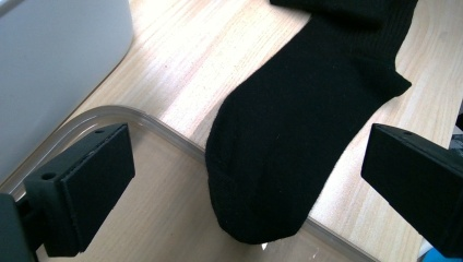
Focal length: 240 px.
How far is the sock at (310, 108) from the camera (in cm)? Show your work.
Real span ≈ 8.0 cm
Edge pixels: (260, 69), (350, 139)
Apparent span = sqrt((350 - 260)^2 + (139 - 69)^2) = 114 px
Depth = focal length * real span / apparent span = 240 * 8.0 / 114 = 16.8 cm
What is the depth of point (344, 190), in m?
0.151
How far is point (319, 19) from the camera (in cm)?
19.2
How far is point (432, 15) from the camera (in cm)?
21.7
